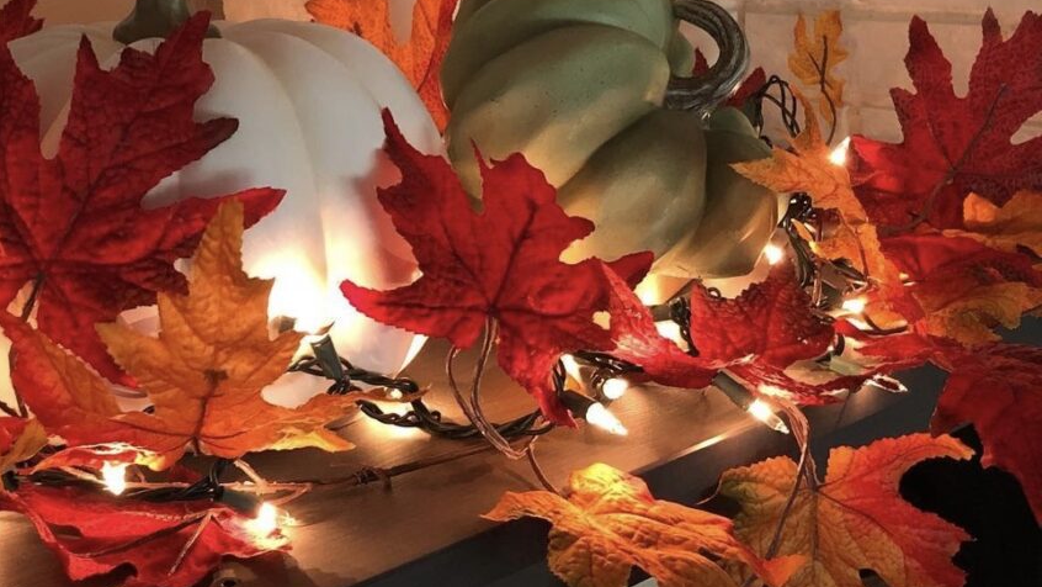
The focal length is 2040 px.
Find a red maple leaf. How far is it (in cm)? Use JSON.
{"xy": [76, 189], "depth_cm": 84.8}
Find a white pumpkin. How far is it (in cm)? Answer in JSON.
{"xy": [269, 144], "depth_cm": 89.8}
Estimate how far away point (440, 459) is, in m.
0.93
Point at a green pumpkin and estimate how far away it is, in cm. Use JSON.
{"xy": [609, 106], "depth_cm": 98.7}
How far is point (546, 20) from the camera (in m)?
1.03
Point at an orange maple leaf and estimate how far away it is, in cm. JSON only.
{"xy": [186, 368], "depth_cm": 80.0}
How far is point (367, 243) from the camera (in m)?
0.92
